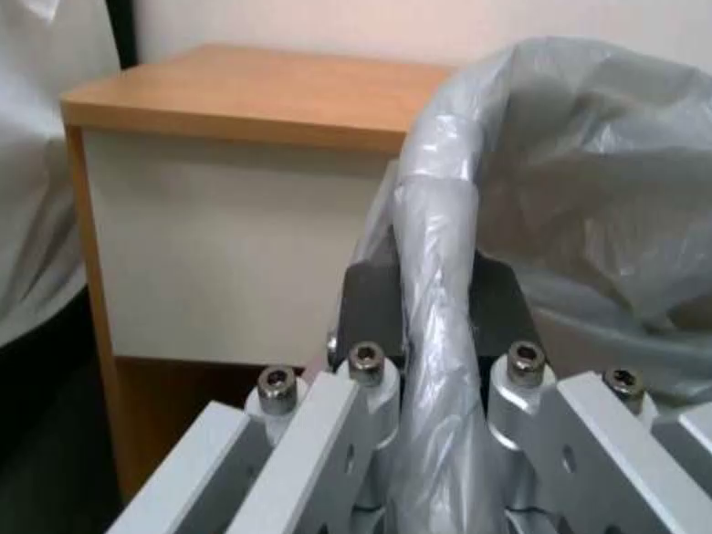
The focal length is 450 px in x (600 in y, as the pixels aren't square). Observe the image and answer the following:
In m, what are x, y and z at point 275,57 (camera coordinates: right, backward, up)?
(-0.098, -0.543, 0.193)

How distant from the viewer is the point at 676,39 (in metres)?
0.584

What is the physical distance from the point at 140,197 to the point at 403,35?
0.397 m

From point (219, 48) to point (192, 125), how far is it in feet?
1.039

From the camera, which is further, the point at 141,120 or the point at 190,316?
the point at 190,316

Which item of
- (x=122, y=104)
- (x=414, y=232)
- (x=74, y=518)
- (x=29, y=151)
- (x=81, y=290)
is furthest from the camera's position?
(x=74, y=518)

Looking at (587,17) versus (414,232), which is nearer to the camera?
(414,232)

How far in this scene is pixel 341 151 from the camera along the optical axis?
0.312 metres

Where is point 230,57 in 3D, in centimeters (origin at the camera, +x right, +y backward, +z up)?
(-14.4, -51.5, 18.2)

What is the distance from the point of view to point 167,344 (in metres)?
0.371

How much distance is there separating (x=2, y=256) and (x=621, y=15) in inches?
28.00

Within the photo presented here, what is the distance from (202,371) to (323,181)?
1.140ft

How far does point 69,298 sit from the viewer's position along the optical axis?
0.404 meters

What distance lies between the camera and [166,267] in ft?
1.139

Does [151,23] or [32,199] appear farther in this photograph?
[151,23]

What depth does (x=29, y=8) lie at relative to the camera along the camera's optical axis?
361mm

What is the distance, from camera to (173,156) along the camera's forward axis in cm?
31.8

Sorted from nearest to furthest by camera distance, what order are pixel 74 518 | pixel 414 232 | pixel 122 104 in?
pixel 414 232 < pixel 122 104 < pixel 74 518

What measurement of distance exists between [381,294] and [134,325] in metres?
0.312

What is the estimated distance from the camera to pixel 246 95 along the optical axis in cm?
33.8

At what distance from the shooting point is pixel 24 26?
1.206ft

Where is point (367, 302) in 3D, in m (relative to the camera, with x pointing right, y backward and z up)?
(0.003, -0.113, -0.007)

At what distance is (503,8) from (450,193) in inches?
21.91
